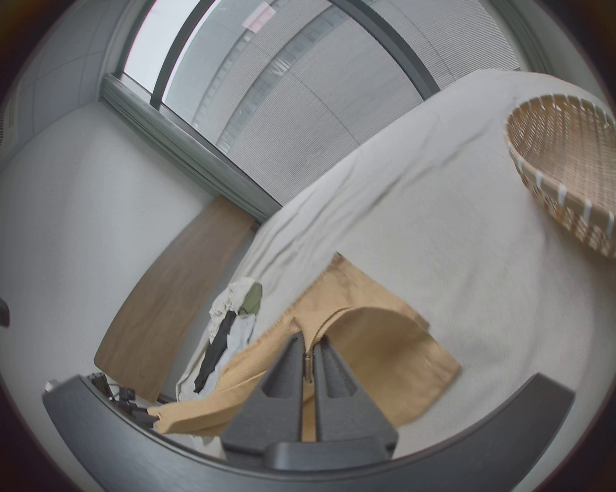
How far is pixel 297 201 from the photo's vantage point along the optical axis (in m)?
1.06

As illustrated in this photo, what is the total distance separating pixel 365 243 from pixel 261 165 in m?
1.16

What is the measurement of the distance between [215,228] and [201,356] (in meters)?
0.86

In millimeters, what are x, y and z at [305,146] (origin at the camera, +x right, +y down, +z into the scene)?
(-3, -685, 1038)

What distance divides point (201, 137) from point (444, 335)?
1705 mm

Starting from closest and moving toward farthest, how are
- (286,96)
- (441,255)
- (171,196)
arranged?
(441,255)
(286,96)
(171,196)

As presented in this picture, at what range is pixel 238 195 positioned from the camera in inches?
49.67

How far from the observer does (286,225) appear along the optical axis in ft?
2.85

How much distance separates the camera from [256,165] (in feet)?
3.94

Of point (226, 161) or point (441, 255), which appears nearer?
point (441, 255)

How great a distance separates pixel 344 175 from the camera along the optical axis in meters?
0.74

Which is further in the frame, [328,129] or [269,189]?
[269,189]

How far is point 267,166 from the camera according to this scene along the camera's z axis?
46.77 inches

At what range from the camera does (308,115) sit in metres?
0.89

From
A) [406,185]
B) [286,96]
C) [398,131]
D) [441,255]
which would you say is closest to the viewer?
[441,255]

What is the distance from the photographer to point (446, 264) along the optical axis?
0.18 m

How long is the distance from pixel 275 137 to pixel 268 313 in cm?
113.0

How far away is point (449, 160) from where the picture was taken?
273 millimetres

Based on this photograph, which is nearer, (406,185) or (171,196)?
(406,185)

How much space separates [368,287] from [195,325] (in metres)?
1.00

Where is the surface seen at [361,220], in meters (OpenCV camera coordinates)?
(0.138, -0.065, 0.401)

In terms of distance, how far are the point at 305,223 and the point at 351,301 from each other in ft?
1.52

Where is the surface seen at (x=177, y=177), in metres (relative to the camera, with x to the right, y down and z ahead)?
(-1.076, -0.573, 1.111)
